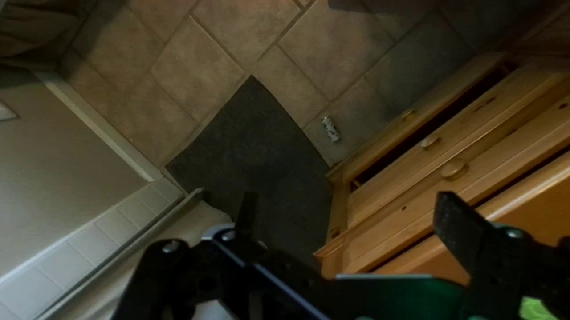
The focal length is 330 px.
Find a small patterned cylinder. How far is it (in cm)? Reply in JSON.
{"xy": [330, 129], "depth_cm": 135.3}
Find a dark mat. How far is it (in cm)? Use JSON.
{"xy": [267, 151], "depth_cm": 145.5}
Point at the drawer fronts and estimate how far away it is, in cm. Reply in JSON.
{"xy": [490, 152], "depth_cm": 57.1}
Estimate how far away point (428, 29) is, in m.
1.18
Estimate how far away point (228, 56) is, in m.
1.37
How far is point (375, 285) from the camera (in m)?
0.09
